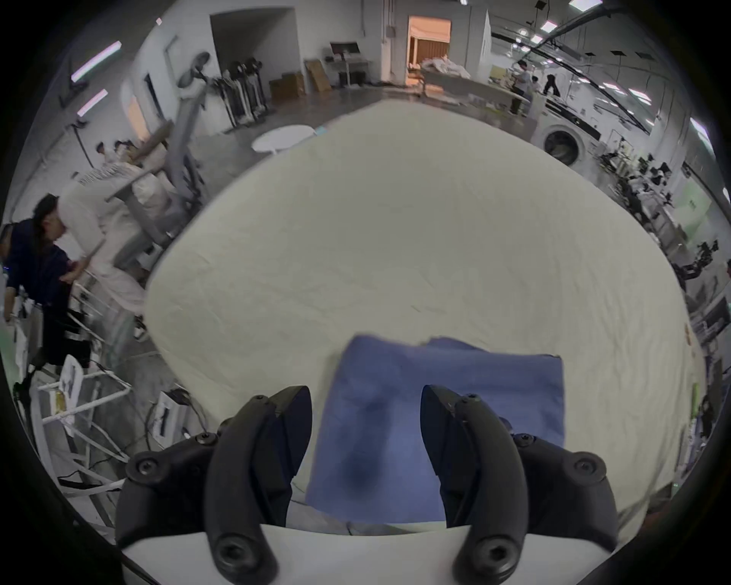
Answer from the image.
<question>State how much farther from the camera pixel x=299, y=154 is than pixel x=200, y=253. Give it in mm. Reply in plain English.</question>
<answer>Roughly 140 mm.</answer>
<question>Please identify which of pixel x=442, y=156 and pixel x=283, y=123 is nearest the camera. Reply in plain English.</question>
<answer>That's pixel x=442, y=156.</answer>
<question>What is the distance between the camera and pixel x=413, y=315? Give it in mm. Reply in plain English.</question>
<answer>Close to 226 mm.</answer>
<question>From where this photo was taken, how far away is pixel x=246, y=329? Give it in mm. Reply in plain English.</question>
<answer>214 mm.</answer>
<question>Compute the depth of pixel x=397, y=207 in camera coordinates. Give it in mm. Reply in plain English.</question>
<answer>The depth is 313 mm.</answer>
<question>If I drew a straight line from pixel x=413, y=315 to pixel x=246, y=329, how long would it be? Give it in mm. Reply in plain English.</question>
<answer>Estimated: 185 mm.</answer>
